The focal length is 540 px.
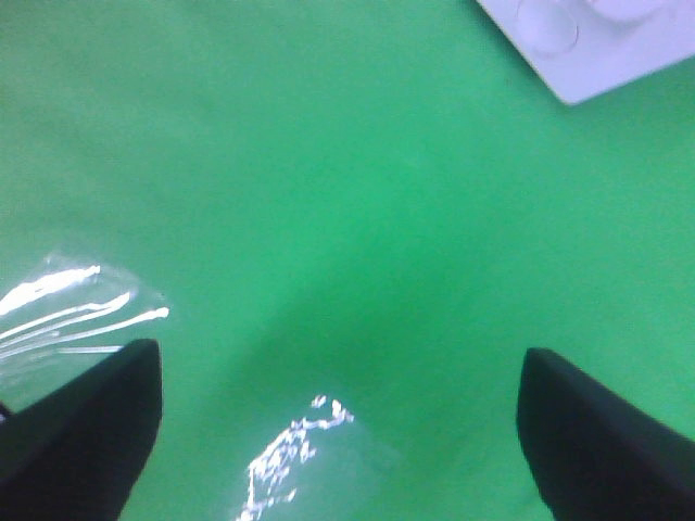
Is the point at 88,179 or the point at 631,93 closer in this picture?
the point at 88,179

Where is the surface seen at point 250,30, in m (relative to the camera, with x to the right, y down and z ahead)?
(-0.050, -0.106, 0.276)

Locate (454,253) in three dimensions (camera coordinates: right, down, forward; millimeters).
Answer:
(59, 7, 300)

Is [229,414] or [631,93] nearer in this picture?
[229,414]

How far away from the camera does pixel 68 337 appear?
0.26m

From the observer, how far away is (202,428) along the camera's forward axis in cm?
26.8

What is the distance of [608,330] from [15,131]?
33.0 centimetres

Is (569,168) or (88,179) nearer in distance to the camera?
(88,179)

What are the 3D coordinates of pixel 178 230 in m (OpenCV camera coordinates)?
(-0.083, -0.005, 0.266)

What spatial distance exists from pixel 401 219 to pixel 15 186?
186 mm

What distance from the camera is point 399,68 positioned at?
0.29 meters

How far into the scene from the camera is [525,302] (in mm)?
310

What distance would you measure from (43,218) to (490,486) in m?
0.27

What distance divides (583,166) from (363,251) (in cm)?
14.3

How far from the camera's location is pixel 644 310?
1.079 feet

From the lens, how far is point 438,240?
0.978ft

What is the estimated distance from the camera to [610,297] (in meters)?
0.32

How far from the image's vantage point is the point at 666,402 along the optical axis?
13.07 inches

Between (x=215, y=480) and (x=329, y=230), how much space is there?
0.14 metres

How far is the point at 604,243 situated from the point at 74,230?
287 mm

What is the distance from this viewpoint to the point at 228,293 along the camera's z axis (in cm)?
27.2
